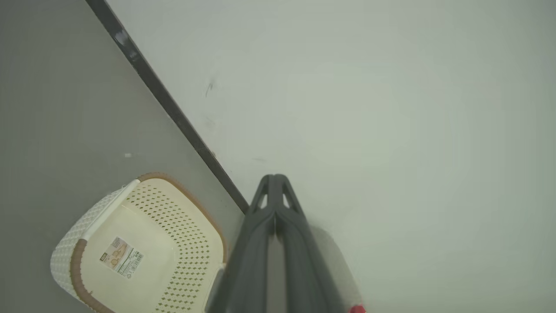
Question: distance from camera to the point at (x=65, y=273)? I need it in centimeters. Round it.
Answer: The camera is 24 cm from the point at (x=65, y=273).

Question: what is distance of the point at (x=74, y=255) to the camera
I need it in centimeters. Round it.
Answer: Looks like 23 cm.

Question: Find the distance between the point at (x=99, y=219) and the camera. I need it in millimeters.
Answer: About 254 mm.

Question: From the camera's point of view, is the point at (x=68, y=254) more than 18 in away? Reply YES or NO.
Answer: NO.

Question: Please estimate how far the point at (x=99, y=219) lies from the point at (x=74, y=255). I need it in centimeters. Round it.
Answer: I get 5 cm.

